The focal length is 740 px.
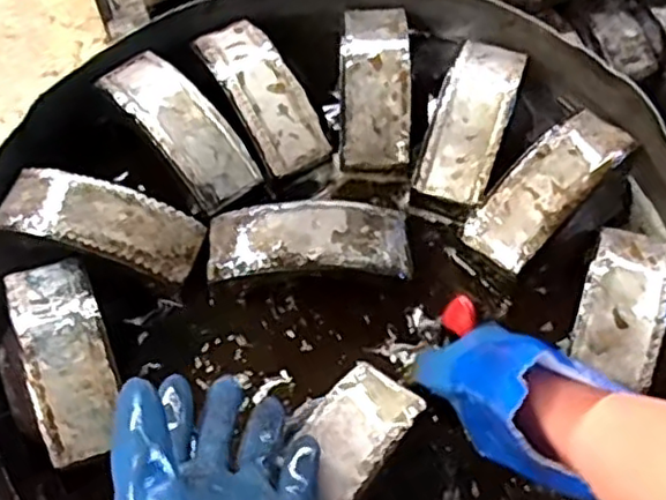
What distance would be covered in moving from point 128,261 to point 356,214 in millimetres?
181

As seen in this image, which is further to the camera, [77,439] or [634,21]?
[634,21]

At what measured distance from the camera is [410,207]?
0.651 meters

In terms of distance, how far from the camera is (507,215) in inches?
23.31

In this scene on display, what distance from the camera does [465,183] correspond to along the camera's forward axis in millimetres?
620

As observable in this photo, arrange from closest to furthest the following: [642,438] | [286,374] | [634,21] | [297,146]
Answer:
1. [642,438]
2. [286,374]
3. [297,146]
4. [634,21]

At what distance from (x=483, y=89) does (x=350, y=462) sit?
338 millimetres

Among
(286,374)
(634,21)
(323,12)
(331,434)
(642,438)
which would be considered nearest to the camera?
(642,438)

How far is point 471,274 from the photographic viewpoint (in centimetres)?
62.9

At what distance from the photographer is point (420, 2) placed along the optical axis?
2.363 ft

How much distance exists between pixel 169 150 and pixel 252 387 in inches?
8.00

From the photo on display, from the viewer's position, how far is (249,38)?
678 millimetres

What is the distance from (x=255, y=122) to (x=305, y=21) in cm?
14.0

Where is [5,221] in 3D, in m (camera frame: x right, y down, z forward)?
(-0.260, -0.022, 0.589)

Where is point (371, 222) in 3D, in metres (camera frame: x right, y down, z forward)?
(0.030, -0.021, 0.592)

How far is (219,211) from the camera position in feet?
2.010

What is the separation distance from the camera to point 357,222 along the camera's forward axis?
1.931 ft

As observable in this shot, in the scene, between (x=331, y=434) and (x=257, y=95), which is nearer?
(x=331, y=434)

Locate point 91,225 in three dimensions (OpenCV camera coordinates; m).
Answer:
(-0.187, -0.018, 0.575)

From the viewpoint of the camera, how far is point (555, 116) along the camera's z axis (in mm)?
735

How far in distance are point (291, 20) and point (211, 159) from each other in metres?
0.180

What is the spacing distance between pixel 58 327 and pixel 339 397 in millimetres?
210

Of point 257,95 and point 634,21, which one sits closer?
point 257,95
